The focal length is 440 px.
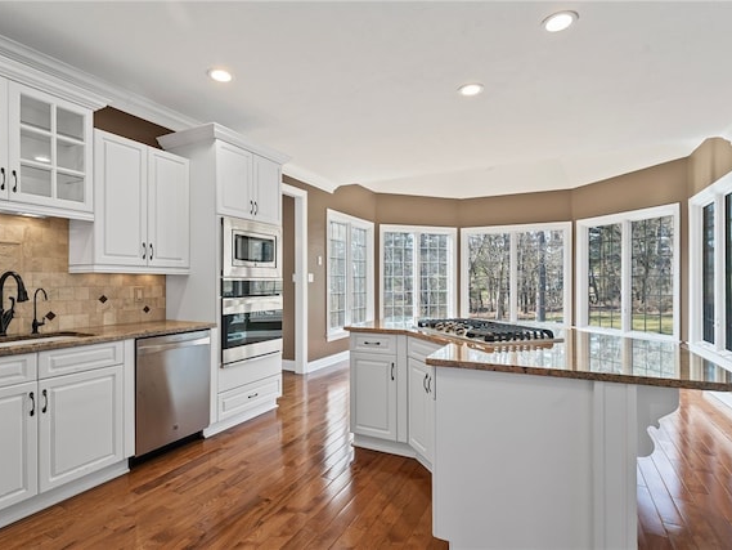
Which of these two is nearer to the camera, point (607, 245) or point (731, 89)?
point (731, 89)

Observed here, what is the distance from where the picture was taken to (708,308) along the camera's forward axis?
489 cm

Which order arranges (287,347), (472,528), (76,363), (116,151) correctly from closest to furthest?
(472,528)
(76,363)
(116,151)
(287,347)

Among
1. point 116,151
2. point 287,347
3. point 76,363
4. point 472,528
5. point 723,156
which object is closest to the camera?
point 472,528

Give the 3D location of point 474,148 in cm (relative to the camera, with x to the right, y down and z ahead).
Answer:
(108, -126, 443)

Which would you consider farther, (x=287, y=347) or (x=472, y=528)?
(x=287, y=347)

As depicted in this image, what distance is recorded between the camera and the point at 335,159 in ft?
15.6

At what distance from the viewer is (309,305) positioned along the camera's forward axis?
5.54 meters

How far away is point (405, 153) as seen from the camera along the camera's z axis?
15.1 feet

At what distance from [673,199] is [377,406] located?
4645mm

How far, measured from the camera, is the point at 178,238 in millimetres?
3319

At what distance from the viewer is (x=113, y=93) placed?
3.00 m

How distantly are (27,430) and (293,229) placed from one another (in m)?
3.76

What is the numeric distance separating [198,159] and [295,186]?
6.35ft

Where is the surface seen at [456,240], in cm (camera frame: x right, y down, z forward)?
(152, -59, 749)

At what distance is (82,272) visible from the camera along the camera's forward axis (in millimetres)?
2797

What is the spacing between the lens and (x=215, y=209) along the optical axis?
130 inches

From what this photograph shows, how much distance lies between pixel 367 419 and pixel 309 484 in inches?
25.9

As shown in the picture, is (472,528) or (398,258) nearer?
(472,528)

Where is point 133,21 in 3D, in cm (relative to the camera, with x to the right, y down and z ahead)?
(-120, -131, 222)

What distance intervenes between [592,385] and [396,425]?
60.2 inches

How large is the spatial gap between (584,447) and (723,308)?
381 cm

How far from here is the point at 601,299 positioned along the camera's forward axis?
251 inches
